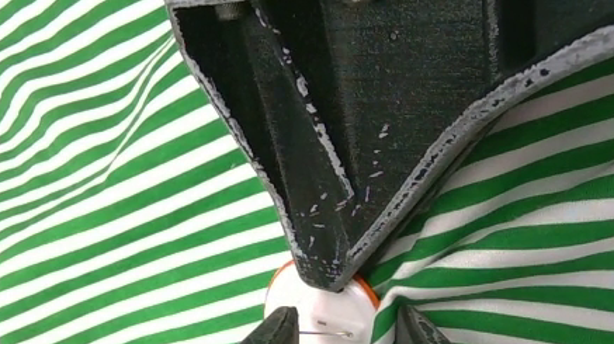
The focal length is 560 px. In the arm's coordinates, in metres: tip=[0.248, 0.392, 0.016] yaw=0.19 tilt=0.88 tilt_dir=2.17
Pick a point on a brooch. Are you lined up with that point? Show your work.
Brooch: at (330, 343)
Where the gripper would land if it went straight down: (348, 319)
Error right in the image ≈ -0.006 m
Error up in the image ≈ -0.008 m
Image right, in the arm's axes = (cos(yaw), sin(yaw)) = (cos(0.19), sin(0.19)) = (0.982, 0.189)
Image up, in the arm's axes = (-sin(yaw), cos(yaw)) = (-0.189, 0.982)
Move = error right * image right + error up * image up = -0.006 * (0.982, 0.189) + (-0.008) * (-0.189, 0.982) = (-0.004, -0.009) m
Goal = tip + move = (0.248, 0.392) + (-0.004, -0.009) = (0.244, 0.383) m
Length of the move = sqrt((-0.004)^2 + (-0.009)^2) = 0.010 m
Lined up (within 0.02 m)? 0.010 < 0.02, so yes
